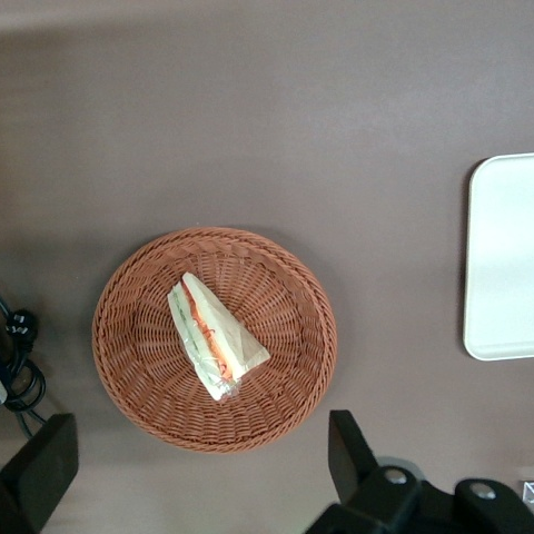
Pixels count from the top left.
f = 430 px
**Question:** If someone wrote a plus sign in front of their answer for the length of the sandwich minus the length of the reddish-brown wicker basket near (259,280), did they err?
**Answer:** yes

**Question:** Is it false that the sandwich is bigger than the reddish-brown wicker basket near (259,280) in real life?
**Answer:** yes

